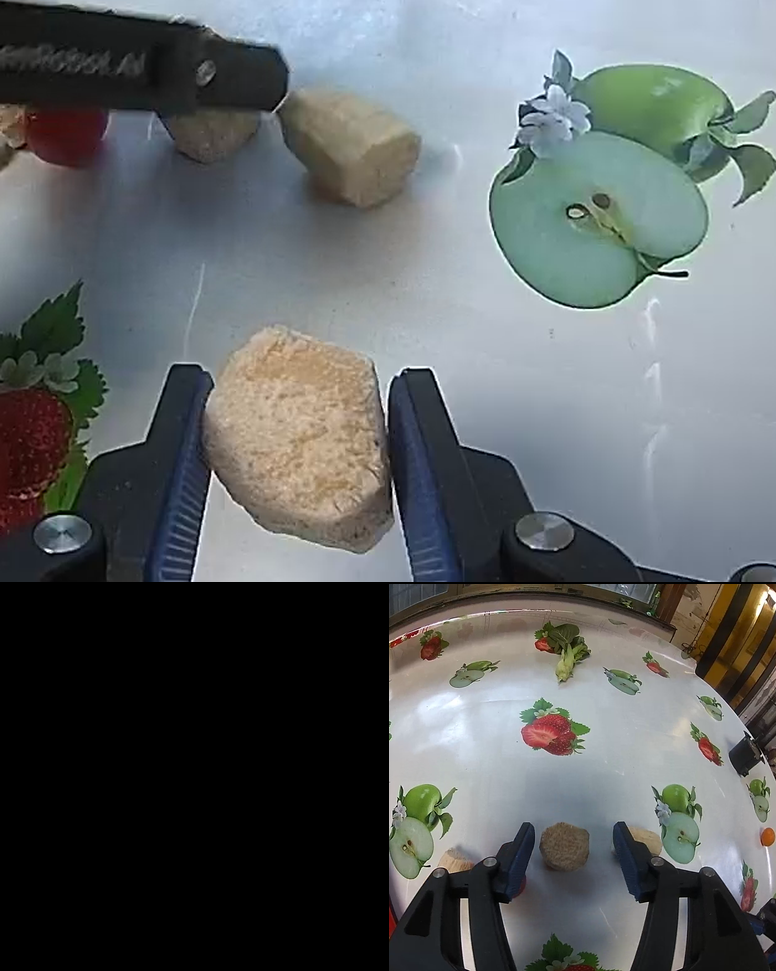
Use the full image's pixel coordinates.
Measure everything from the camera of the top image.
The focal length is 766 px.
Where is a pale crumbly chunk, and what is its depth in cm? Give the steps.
Pixel: (302, 463)
Edge pixels: (206, 410), (387, 459)
Size in pixels = sqrt((387 - 206)^2 + (459 - 410)^2) = 188 px
Physical size: about 2.7 cm
Depth = focal length * physical size / size in pixels = 766 * 2.7 / 188 = 11.0 cm
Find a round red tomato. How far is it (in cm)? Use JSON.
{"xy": [68, 134], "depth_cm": 25.5}
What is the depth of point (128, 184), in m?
0.256
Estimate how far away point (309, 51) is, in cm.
27.2
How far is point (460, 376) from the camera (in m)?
0.179
